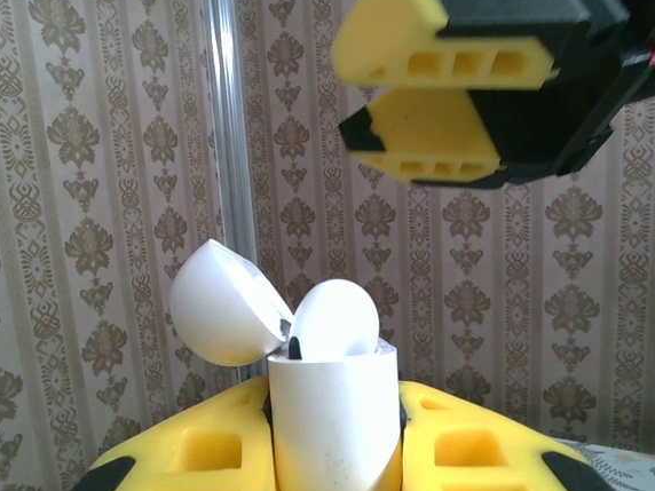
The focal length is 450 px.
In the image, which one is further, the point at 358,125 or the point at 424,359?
the point at 424,359

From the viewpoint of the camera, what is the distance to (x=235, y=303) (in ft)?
0.217

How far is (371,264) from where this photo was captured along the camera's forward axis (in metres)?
0.730

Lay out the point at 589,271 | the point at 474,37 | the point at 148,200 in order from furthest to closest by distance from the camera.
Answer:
1. the point at 148,200
2. the point at 589,271
3. the point at 474,37

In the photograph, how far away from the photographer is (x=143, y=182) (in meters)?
0.637

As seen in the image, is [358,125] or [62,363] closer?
[358,125]

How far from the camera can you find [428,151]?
0.173 m

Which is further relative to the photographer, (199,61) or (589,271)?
(199,61)

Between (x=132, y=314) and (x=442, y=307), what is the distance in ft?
1.497

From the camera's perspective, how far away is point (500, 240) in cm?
63.8

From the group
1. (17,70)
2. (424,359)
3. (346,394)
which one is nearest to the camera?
(346,394)

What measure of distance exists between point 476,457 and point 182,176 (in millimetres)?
704

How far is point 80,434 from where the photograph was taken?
553 millimetres

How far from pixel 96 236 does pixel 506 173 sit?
53.7cm

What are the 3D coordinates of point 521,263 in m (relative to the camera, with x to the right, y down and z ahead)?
(0.276, 0.026, 0.631)

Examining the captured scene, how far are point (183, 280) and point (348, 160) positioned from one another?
0.665 metres

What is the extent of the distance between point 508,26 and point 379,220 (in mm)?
602

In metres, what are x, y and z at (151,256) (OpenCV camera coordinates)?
(-0.257, 0.017, 0.653)

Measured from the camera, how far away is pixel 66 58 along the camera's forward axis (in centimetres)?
52.8

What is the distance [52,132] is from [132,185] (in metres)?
0.125

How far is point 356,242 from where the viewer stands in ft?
2.408

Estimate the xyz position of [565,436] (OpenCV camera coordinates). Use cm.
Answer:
(34.8, 28.0, 64.7)

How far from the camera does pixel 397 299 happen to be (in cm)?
72.0
